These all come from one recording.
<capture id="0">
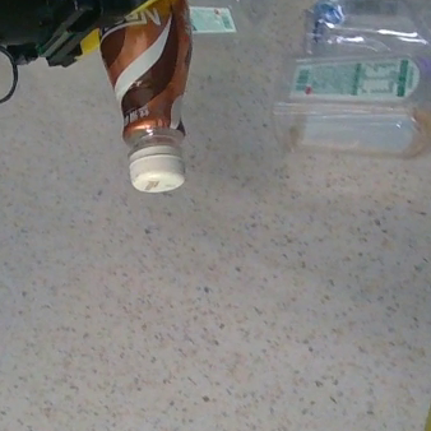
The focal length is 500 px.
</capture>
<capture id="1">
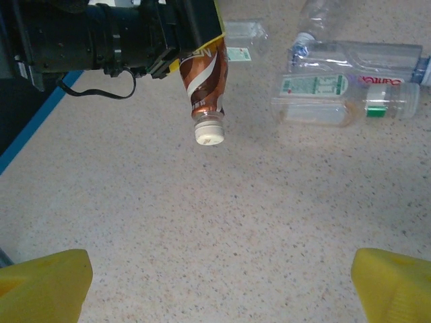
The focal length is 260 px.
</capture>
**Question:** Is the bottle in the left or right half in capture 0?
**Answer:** right

